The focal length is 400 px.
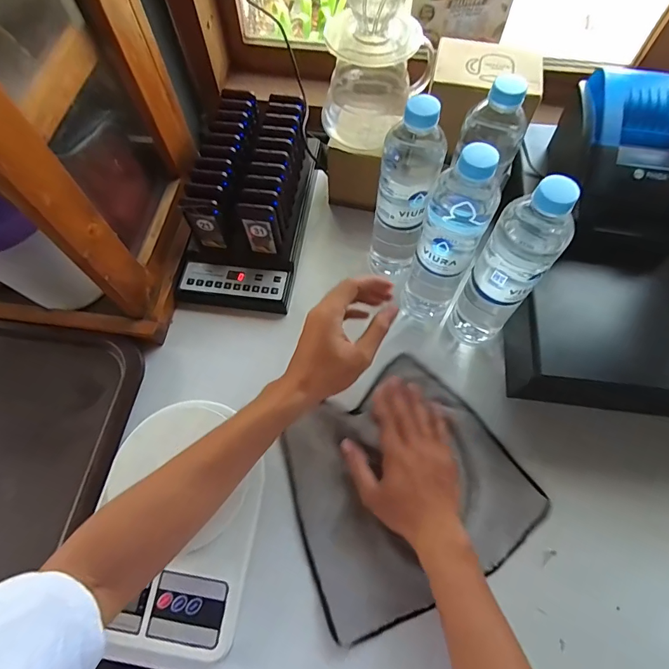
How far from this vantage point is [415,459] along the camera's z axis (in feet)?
1.371

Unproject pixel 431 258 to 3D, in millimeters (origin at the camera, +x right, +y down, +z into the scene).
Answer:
(101, -79, 419)

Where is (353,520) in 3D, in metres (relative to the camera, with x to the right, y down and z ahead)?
(0.020, 0.194, 0.423)

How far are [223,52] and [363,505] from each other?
26.75 inches

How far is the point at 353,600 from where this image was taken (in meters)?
0.393

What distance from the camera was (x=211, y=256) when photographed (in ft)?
1.771

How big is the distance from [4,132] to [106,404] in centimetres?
29.4

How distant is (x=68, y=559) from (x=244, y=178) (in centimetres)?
42.4

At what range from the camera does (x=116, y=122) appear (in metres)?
0.454

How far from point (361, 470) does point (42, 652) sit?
0.282 meters

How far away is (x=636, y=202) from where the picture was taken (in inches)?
16.43

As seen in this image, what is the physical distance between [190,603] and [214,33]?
0.727 m

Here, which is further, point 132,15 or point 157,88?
point 157,88

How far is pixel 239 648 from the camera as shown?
0.378m

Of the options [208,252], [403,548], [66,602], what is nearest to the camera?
[66,602]

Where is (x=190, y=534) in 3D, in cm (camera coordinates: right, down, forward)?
(-12.5, 17.4, 35.2)

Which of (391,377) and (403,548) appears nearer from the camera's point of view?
(403,548)

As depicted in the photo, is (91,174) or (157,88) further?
(157,88)

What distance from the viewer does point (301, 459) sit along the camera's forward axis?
0.439 m

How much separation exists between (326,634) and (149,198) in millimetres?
541

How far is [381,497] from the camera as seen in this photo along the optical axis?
41.1cm

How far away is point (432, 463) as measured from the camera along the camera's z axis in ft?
1.367

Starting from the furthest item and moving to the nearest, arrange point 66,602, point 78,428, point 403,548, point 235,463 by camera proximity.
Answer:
point 78,428 > point 403,548 > point 235,463 > point 66,602
